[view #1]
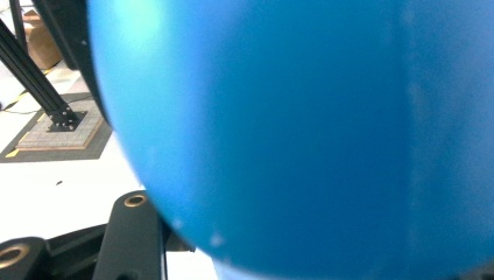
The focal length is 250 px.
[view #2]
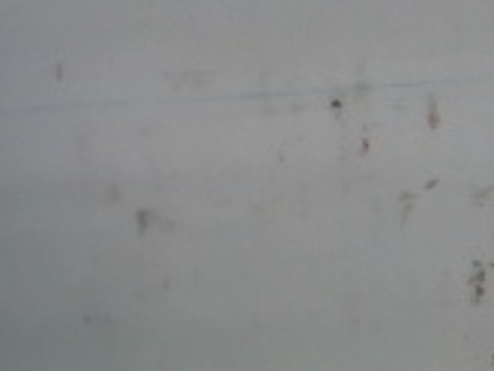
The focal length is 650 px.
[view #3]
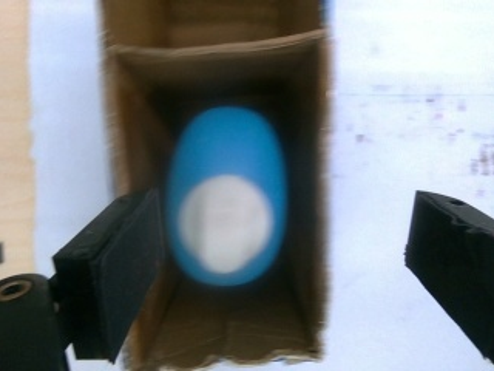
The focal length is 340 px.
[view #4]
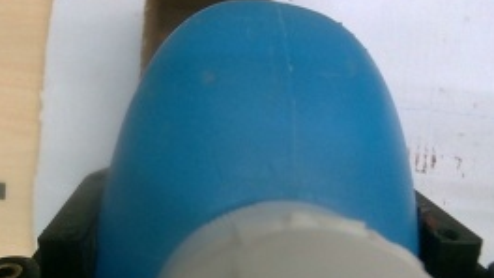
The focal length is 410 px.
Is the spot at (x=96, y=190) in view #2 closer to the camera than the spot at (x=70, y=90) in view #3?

yep

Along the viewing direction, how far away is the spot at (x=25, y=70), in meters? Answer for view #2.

0.22 meters

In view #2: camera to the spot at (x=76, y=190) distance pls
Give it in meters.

0.23 meters

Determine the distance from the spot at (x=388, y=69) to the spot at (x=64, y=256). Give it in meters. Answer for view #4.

0.50 meters

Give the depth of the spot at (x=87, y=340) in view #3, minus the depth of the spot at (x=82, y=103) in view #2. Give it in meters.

-0.15 meters

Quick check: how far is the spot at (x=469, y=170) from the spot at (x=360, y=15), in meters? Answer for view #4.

0.24 meters

